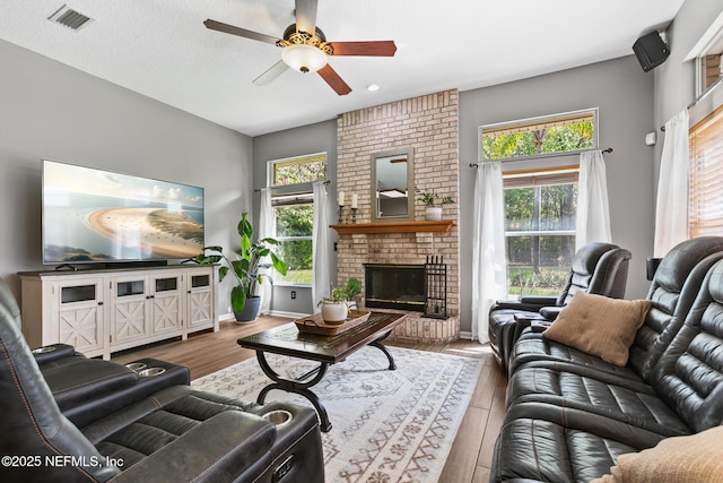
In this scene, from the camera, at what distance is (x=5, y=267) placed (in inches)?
121

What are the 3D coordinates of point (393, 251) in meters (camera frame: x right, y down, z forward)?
(0.43, 0.14, 4.42)

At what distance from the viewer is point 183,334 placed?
159 inches

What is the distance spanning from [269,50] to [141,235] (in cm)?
251

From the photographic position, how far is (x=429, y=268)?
4.19m

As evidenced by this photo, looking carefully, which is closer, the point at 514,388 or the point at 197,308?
the point at 514,388

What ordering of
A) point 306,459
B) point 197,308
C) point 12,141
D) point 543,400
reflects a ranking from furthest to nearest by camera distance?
point 197,308
point 12,141
point 543,400
point 306,459

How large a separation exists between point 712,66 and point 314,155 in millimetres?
4314

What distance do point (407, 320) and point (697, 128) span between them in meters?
3.05

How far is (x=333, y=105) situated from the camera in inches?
176

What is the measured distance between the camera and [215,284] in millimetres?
4461

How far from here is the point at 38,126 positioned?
3283mm

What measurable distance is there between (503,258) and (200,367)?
336cm

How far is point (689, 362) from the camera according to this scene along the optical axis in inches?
54.4

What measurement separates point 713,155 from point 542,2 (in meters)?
1.66

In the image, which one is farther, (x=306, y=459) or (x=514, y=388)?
(x=514, y=388)

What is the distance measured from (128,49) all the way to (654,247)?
17.0 ft

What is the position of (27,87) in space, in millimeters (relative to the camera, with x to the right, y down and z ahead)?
(-3211, -1478, 3195)

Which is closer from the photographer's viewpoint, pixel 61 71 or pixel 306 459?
pixel 306 459

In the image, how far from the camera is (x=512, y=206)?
3922 mm

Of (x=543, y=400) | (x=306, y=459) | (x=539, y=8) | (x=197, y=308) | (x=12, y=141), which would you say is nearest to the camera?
(x=306, y=459)

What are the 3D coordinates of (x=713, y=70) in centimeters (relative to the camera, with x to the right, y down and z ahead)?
(261, -127, 247)

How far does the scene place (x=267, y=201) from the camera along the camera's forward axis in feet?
18.0
